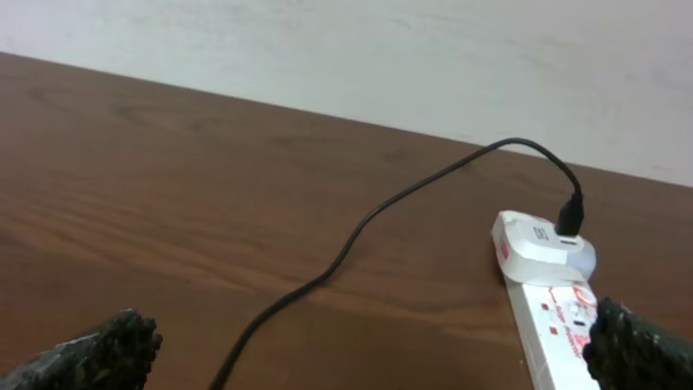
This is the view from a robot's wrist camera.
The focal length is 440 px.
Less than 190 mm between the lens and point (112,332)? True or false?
True.

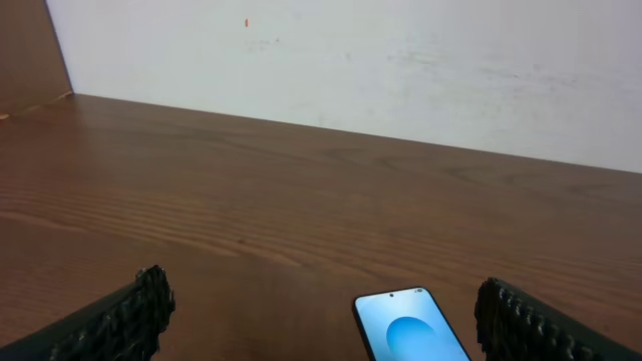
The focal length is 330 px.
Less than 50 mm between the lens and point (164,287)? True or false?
False.

